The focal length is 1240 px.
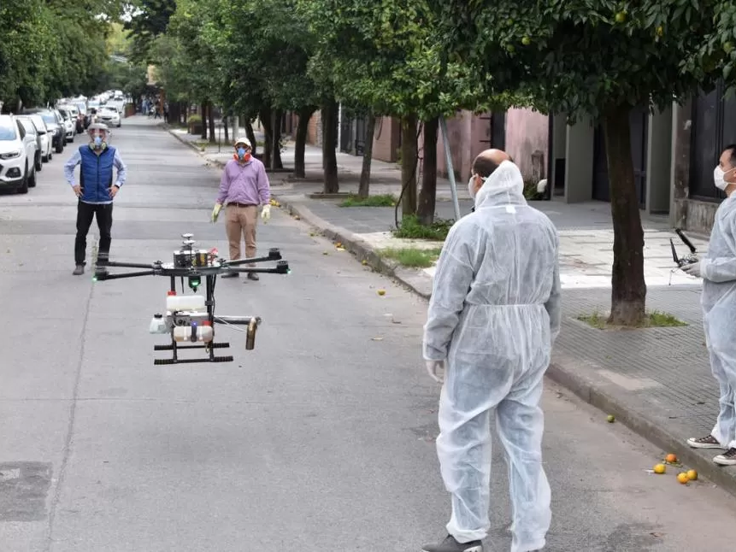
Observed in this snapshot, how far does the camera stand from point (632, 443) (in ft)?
25.6

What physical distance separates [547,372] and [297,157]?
2394 centimetres

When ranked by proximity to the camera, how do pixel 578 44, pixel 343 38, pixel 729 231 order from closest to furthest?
1. pixel 729 231
2. pixel 578 44
3. pixel 343 38

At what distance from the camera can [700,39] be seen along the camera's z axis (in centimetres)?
908

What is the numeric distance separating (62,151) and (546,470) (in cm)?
4388

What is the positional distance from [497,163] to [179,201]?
874 inches

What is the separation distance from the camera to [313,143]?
2327 inches

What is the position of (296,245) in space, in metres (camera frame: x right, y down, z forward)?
(-1.10, -0.47, 18.99)

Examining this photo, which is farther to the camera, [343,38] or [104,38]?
[104,38]

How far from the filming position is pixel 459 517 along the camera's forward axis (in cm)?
539

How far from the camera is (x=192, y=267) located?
25.2ft

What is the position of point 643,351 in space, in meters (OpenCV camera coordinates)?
(2.24, 0.62, 10.09)

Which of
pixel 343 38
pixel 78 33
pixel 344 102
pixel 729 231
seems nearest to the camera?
pixel 729 231

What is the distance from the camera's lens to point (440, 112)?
16.7 m

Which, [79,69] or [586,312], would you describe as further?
[79,69]

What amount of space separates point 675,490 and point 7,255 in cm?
1196

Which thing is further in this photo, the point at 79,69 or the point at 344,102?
the point at 79,69

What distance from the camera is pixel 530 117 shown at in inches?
1144

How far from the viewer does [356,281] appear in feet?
49.9

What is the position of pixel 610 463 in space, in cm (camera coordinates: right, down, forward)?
(143, 111, 728)

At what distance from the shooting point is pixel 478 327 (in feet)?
17.3

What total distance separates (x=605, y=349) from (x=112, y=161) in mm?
6935

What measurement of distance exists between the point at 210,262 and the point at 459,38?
3728 millimetres
